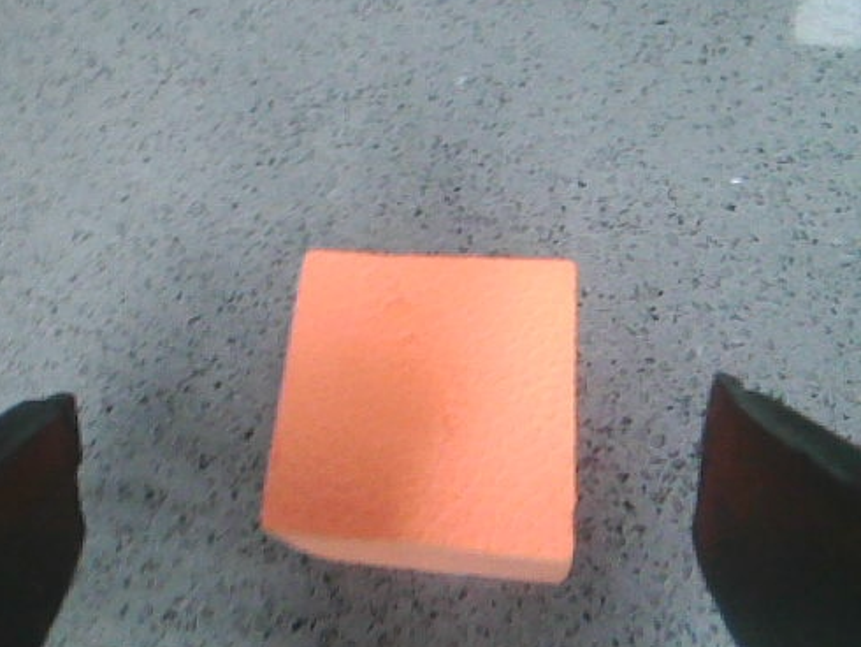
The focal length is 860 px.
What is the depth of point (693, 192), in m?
0.250
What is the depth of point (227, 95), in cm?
28.7
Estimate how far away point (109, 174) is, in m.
0.281
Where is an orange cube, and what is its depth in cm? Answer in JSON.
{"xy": [424, 449], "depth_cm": 16.9}
